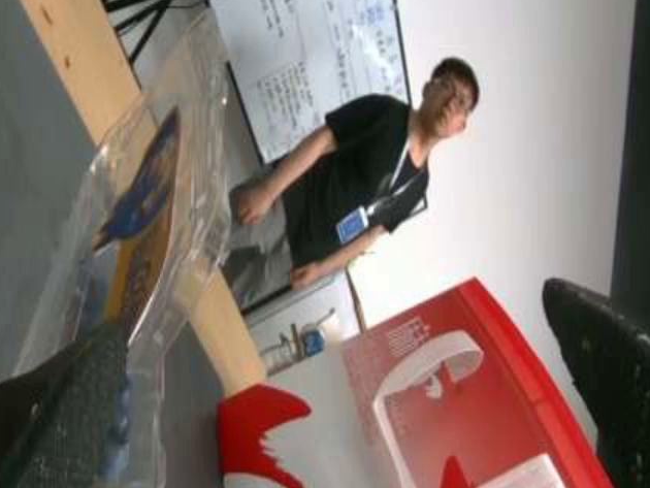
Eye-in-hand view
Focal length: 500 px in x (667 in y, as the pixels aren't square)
If I'm looking through this camera, how far away is point (239, 64)? Tell me briefly.
=> Somewhere near 2.67 m.
Identify the one closer to the camera: point (386, 56) or point (427, 416). Tell me briefly.
=> The nearer one is point (427, 416).
What depth does the camera see point (264, 22) at? Tell me briefly.
=> The camera is 2.60 m from point (264, 22).
